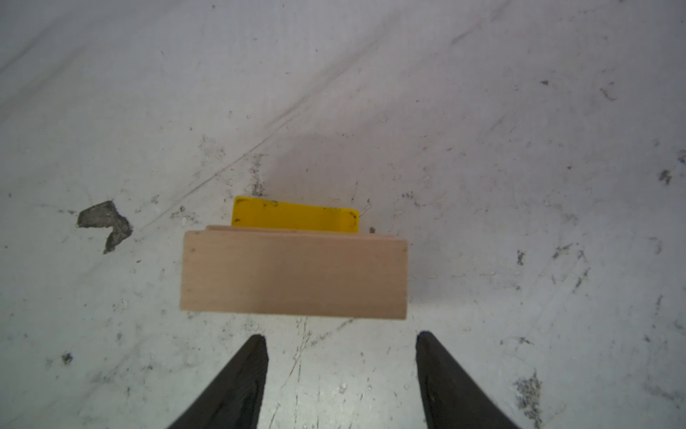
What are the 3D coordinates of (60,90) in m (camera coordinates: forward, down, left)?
(0.144, -0.065, 0.167)

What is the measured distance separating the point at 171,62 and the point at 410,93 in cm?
14.4

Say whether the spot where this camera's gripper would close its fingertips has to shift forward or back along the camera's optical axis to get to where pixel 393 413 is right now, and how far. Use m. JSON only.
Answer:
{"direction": "forward", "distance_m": 0.037}

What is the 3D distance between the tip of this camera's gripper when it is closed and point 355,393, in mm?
60

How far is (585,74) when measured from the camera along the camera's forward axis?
0.467 feet

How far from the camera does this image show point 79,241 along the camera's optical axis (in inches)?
5.46

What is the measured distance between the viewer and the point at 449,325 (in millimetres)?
134

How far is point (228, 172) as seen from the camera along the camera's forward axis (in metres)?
0.14

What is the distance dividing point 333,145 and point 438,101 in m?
0.07

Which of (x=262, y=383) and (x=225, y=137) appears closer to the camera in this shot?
(x=262, y=383)

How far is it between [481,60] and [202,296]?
181 millimetres

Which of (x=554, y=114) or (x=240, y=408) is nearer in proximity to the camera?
(x=240, y=408)

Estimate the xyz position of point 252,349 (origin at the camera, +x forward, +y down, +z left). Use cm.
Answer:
(8.2, 4.5, 2.9)

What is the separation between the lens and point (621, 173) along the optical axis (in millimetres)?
139

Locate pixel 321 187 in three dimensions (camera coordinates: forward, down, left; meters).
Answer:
(0.139, -0.011, 0.010)

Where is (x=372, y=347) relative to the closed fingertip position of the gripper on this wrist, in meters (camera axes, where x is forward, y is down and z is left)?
(0.040, 0.022, -0.020)

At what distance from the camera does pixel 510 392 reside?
132 mm

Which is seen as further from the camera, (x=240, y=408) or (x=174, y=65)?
(x=174, y=65)

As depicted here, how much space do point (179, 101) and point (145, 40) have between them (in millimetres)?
42

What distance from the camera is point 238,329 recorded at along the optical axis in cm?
13.5

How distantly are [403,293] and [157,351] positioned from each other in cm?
14.3

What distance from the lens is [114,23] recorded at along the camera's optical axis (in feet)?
0.48

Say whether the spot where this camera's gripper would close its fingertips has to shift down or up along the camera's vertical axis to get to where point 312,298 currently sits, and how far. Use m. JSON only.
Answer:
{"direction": "up", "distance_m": 0.023}

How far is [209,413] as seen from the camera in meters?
0.06

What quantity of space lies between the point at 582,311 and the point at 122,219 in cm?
26.6
